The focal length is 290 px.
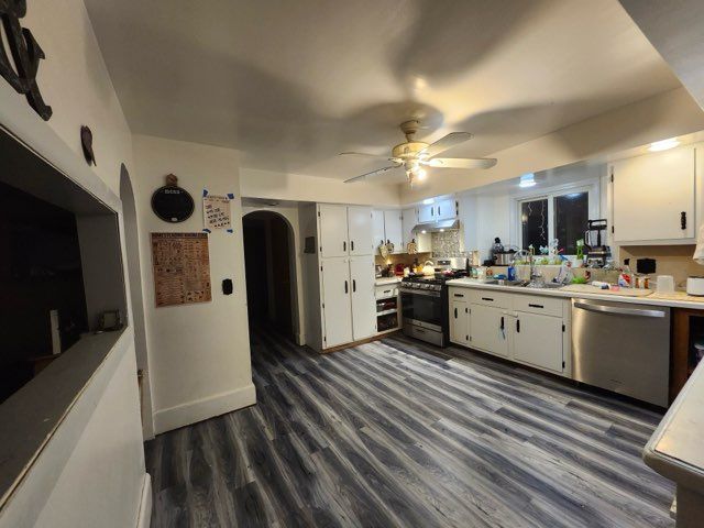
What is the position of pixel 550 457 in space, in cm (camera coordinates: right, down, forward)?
(128, 125, 187)

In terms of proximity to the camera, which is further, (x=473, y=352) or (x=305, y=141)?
(x=473, y=352)

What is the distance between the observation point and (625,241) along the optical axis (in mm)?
2574

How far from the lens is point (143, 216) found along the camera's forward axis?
89.7 inches

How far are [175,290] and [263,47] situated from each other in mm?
1911

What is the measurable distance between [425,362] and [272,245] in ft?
11.1

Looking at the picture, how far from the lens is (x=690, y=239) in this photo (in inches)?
88.4

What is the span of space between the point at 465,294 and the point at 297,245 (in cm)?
239

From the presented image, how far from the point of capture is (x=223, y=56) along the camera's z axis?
1.48 metres

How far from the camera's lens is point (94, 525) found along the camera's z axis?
31.5 inches

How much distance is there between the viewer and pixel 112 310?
132 cm

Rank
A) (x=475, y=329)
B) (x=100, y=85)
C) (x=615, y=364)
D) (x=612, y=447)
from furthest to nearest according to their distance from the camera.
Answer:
(x=475, y=329) → (x=615, y=364) → (x=612, y=447) → (x=100, y=85)

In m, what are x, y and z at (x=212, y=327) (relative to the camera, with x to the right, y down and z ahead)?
(-1.23, 0.56, 2.55)

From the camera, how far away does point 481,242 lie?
405cm

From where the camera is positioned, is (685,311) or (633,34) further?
(685,311)

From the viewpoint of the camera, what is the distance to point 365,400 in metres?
2.67

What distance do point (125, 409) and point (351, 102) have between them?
6.96 ft

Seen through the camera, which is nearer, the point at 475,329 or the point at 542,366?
the point at 542,366

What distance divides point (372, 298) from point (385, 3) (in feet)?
11.5

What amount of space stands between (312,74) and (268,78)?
0.26m

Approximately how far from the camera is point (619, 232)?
2.59m

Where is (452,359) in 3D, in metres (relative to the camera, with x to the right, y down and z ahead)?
(1.22, 1.15, 3.51)

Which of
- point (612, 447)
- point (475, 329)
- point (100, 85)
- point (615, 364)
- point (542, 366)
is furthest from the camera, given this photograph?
point (475, 329)
